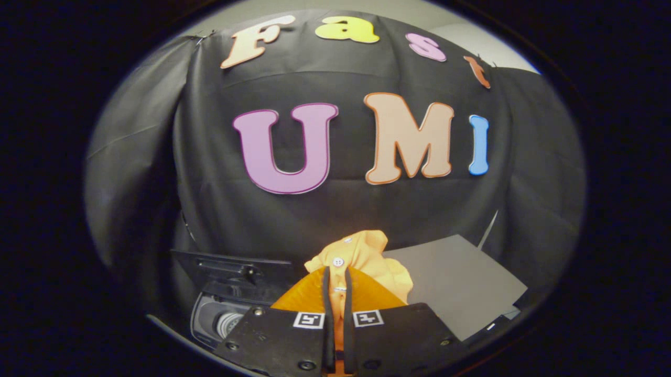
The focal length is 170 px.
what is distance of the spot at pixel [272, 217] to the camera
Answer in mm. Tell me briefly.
About 539 mm from the camera.

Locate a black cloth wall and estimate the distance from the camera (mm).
[341, 209], 546 mm

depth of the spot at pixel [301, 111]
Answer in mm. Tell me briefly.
The camera is 418 mm from the spot at pixel [301, 111].

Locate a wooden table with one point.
This image doesn't seem to have a wooden table in it.

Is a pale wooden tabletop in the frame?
No

